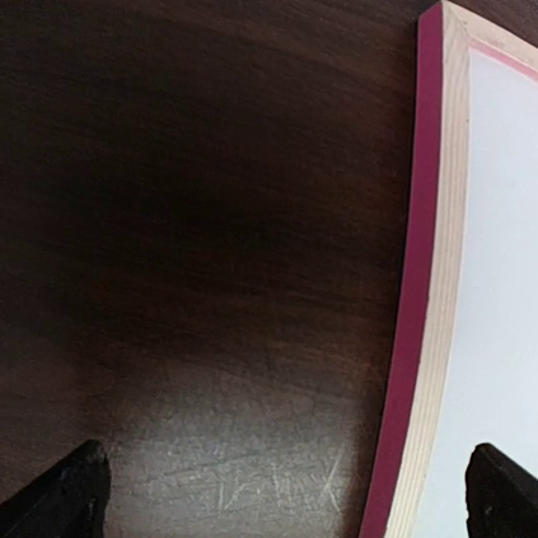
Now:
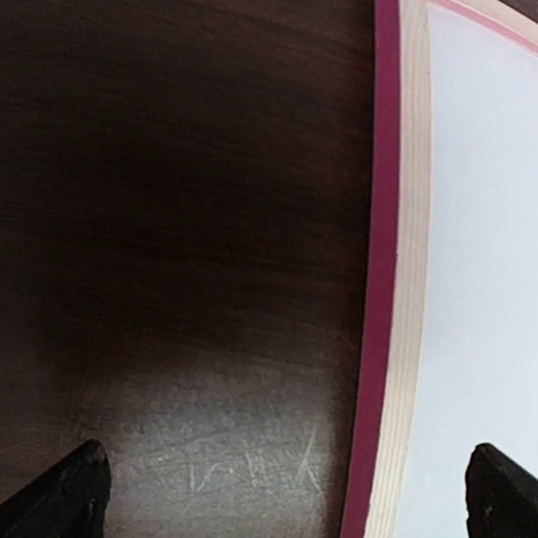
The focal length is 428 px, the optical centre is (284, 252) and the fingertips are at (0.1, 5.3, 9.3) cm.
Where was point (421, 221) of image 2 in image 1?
[453, 267]
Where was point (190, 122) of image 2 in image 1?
[238, 159]
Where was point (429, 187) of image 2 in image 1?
[462, 233]
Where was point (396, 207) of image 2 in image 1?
[431, 252]
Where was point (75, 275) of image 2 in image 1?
[122, 301]
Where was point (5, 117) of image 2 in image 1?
[58, 142]
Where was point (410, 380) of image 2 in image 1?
[433, 413]
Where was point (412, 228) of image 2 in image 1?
[444, 273]
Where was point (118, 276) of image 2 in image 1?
[164, 305]
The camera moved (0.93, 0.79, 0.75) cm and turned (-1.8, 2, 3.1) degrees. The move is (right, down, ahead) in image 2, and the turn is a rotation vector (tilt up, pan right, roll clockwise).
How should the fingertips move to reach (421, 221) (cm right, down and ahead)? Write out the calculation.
Same point in image 1: (453, 267)
Lens distortion: small
Corrected for the turn = (453, 267) rotated by (1.8, -2, -3.1) degrees = (436, 245)
Parallax in y = 245 − 221 = 24 px
Pixels from centre = 245 − 252 = -7 px
Depth = (focal length × move down − pixels from centre × move ahead) ÷ parallax = (428 × 0.79 − (-7) × 0.75) ÷ 24 = (338.12 − (-5.25)) ÷ 24 = 343.37 ÷ 24 = 14.3 cm
Right of the camera ≈ 4.8 cm
Down from the camera ≈ -1.0 cm
Offset = (right, down, depth) − fingertips = (4.8, -1.0, 14.3) − (0.1, 5.3, 9.3) = (4.7, -6.3, 5.0) cm
Is that point where the fingertips would close? no
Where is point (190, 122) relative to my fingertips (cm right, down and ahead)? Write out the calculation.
Same point in image 1: (238, 159)
Lens distortion: too large to triangulate
Depth ≈ 14.1 cm
Right of the camera ≈ -3.2 cm
Down from the camera ≈ -4.5 cm
Offset = (right, down, depth) − fingertips = (-3.2, -4.5, 14.1) − (0.1, 5.3, 9.3) = (-3.3, -9.8, 4.8) cm
Is that point where the fingertips would close? no
